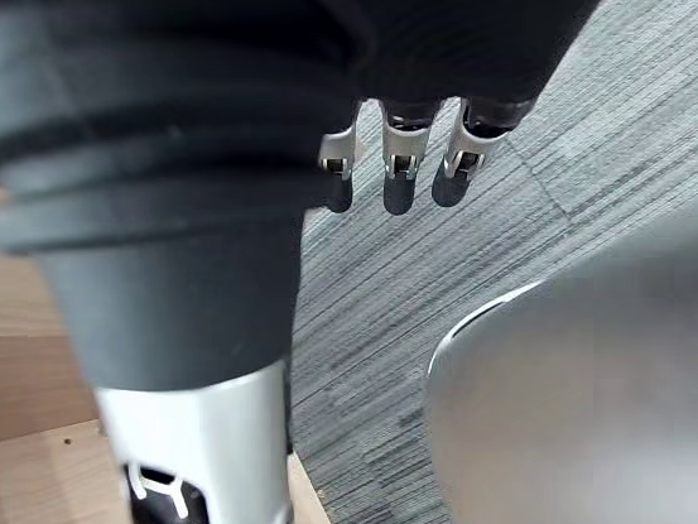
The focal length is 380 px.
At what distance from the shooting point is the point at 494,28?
7.1cm

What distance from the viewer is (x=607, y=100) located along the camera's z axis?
0.542 metres

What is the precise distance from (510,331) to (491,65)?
3.23 inches

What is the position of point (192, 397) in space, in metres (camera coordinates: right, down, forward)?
(-0.020, 0.017, 0.047)

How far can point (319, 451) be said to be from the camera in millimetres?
637

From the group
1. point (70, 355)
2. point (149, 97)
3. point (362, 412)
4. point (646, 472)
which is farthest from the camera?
point (362, 412)

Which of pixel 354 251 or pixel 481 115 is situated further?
pixel 354 251

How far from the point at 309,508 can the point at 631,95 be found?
783mm

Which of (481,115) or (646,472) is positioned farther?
(481,115)

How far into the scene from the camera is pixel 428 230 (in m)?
0.612

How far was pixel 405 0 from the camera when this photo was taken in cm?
6.0

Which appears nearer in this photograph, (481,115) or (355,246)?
(481,115)

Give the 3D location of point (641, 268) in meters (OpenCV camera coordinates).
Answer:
(0.079, 0.002, 0.103)

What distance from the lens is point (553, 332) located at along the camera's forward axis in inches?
4.43

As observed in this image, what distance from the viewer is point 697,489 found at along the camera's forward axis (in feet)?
0.244

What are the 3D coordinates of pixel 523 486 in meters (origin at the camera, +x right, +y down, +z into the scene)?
(0.049, 0.063, 0.102)

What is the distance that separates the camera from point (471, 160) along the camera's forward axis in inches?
6.67

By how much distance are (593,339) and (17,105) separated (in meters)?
0.124

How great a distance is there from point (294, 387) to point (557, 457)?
61.8 centimetres

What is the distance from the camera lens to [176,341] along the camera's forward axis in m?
0.046

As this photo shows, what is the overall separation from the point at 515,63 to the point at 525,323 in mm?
78

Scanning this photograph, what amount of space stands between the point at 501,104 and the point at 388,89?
0.034 metres

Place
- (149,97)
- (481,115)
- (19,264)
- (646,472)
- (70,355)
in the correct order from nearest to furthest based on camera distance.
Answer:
1. (149,97)
2. (646,472)
3. (481,115)
4. (19,264)
5. (70,355)
